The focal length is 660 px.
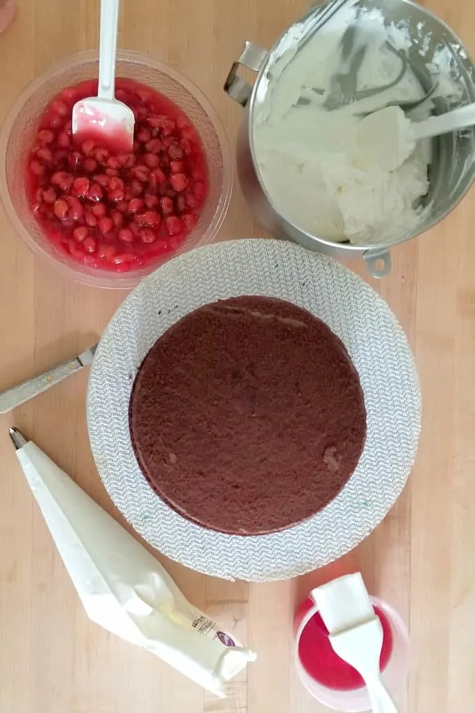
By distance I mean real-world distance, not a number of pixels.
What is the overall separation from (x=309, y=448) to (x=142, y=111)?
18.6 inches

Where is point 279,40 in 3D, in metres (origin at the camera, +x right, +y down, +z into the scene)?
(0.05, -0.34, 0.72)

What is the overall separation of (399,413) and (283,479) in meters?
0.18

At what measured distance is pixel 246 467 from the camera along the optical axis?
0.79m

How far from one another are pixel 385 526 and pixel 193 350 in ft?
1.26

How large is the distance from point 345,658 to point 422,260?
21.0 inches

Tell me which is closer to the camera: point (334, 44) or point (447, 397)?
point (334, 44)

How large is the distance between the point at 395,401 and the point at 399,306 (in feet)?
0.49

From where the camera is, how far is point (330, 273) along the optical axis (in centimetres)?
84

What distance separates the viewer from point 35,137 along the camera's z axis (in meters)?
0.85

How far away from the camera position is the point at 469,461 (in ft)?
3.06

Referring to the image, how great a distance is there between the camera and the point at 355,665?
2.72 ft

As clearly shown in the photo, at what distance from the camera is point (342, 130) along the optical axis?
79cm

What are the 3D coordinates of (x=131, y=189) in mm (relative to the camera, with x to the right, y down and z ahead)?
(-131, -207, 823)

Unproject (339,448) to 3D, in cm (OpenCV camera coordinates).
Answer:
(12, 11, 80)

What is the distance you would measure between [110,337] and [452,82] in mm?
509

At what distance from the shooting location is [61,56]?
866 millimetres

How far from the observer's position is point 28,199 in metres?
0.84

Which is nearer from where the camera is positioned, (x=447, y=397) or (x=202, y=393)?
(x=202, y=393)

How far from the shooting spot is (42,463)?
85 cm
